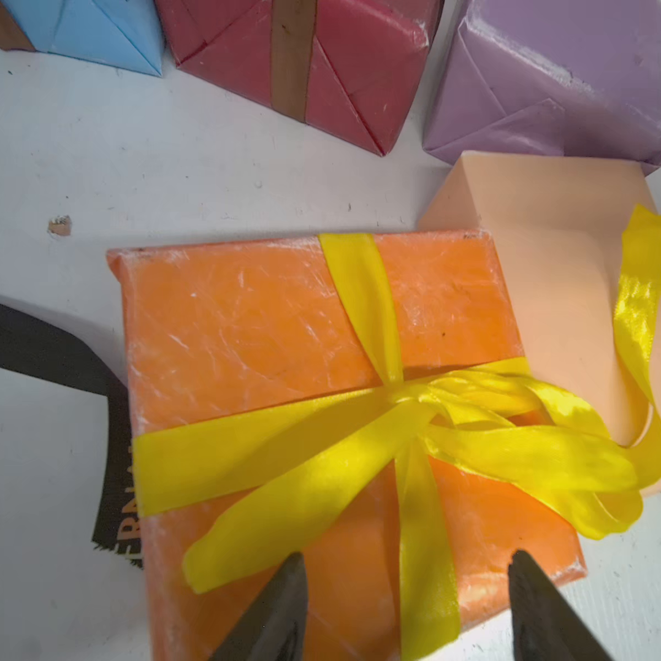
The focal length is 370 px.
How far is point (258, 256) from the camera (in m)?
0.125
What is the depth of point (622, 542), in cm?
22.6
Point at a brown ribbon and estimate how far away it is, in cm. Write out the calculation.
Pixel: (288, 53)
Edge pixels: (270, 58), (310, 61)
Size in the image = sqrt((310 - 270)**2 + (61 - 58)**2) = 40 px
Physical size ~ 2.2 cm
Depth = focal length * physical size / size in the image = 370 * 2.2 / 40 = 20.4 cm
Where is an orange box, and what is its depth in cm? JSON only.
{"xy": [241, 338], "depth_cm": 11.7}
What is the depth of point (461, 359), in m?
0.140
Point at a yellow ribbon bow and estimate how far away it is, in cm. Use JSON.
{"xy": [307, 450], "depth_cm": 11.1}
